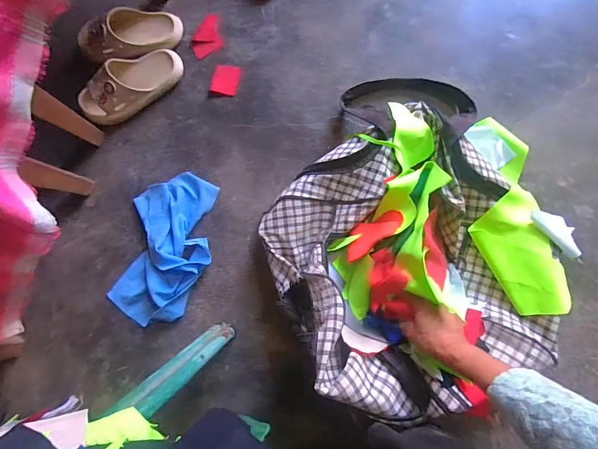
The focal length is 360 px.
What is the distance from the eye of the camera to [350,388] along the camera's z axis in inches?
18.93

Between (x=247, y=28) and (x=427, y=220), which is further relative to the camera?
(x=247, y=28)

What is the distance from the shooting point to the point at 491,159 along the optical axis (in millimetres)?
637

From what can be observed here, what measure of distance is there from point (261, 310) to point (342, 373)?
9.08 inches

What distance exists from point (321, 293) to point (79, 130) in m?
0.531

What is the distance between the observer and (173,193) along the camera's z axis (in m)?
0.701

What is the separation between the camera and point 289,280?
0.592m

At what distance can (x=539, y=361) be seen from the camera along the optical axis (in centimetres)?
54.7

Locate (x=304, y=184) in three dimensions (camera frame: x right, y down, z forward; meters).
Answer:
(0.009, -0.067, 0.619)

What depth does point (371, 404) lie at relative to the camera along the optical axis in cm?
49.1

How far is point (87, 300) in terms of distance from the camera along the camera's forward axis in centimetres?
70.8

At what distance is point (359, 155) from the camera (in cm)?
61.2

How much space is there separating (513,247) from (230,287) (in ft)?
1.615

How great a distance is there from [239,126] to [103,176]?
0.945 feet

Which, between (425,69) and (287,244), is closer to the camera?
(287,244)

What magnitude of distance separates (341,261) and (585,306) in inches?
16.24

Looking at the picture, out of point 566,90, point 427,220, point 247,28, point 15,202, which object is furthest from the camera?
point 247,28

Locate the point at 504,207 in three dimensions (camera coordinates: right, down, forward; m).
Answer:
(0.333, -0.028, 0.590)

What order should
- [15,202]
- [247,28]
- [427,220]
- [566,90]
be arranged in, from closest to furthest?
[15,202]
[427,220]
[566,90]
[247,28]

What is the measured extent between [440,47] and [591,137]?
31.2 centimetres

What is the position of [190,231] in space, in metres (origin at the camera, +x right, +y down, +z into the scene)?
(-0.210, 0.014, 0.698)

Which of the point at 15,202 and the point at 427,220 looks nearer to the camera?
the point at 15,202

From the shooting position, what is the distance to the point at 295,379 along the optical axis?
67.8cm
